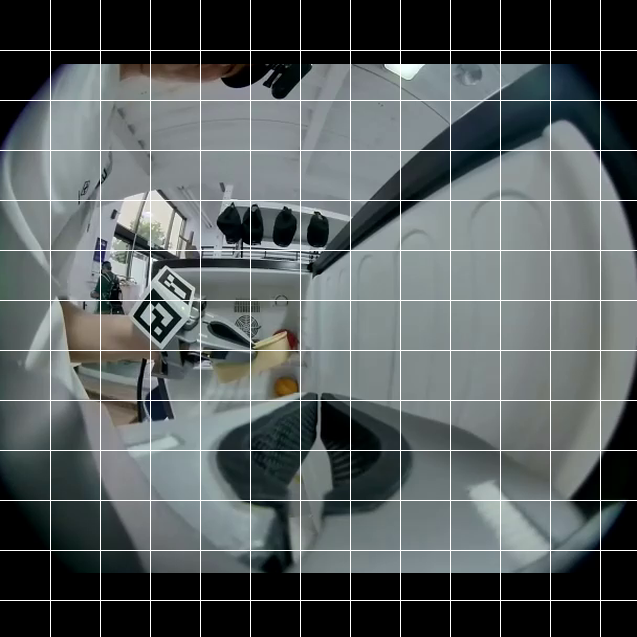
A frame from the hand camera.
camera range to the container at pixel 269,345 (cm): 27
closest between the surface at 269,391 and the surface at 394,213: surface at 394,213
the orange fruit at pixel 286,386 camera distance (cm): 53
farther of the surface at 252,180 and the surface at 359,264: surface at 252,180
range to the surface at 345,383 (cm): 21
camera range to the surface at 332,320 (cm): 26
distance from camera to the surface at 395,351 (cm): 12
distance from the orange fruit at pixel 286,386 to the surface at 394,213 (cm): 56
